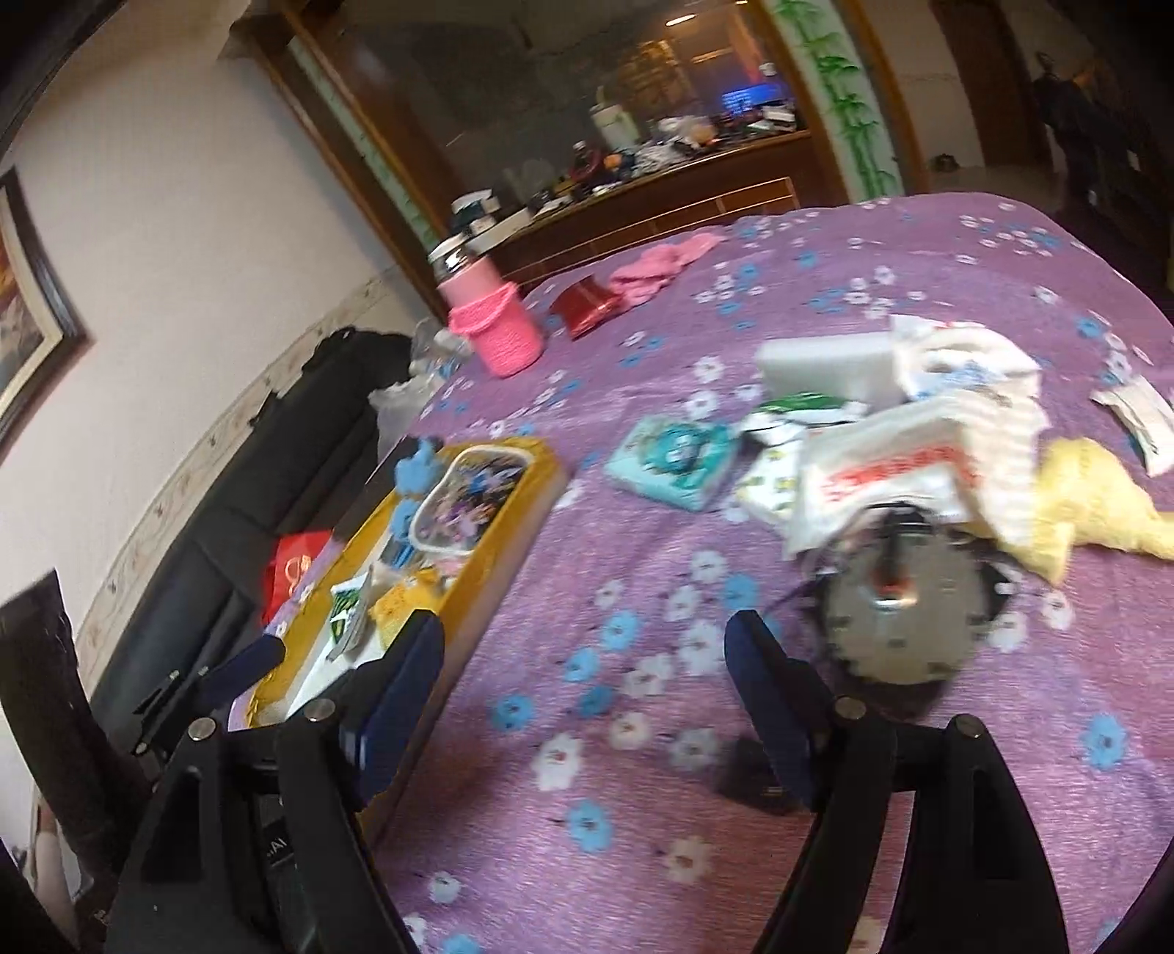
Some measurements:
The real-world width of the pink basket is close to 8 cm.
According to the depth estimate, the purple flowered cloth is 16 cm from the camera.
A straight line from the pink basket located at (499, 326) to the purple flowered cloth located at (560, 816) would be 49 cm long.
